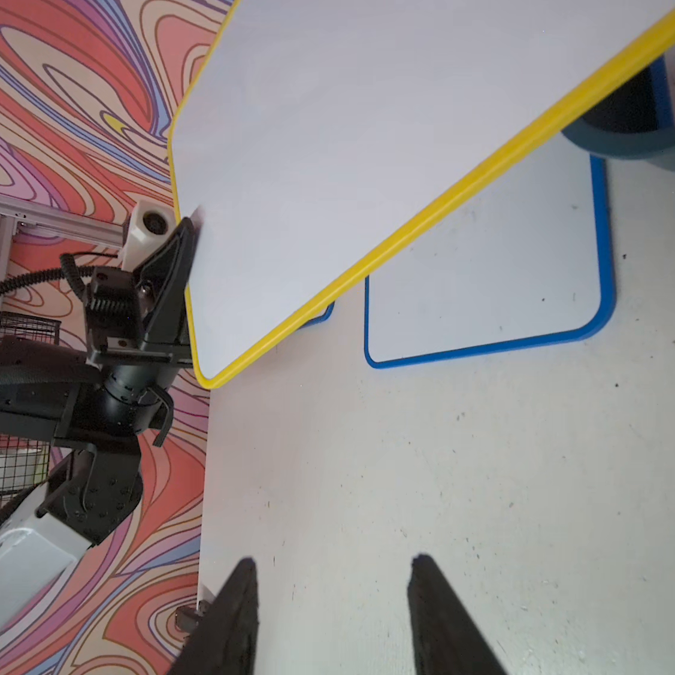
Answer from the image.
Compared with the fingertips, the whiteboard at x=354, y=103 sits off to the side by 0.5 cm right.
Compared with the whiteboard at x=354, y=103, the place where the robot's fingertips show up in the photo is lower.
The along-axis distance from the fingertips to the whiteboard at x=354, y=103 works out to 12.8 cm.
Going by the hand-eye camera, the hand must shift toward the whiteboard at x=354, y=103 up.
